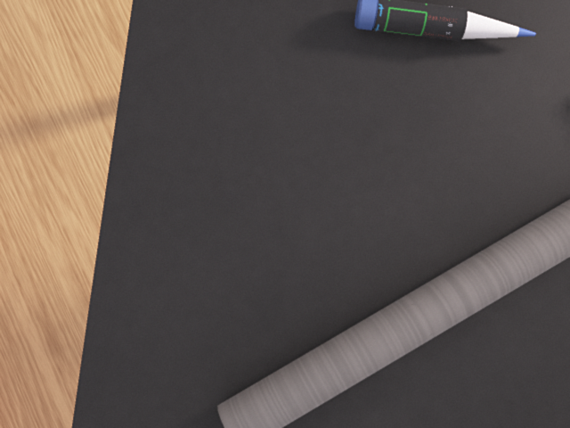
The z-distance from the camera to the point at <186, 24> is 32.1 cm.
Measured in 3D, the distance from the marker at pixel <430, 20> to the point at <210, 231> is 15.9 cm.
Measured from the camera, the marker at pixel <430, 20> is 30.9 cm away.
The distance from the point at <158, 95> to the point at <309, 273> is 12.4 cm.
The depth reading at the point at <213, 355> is 30.7 cm.
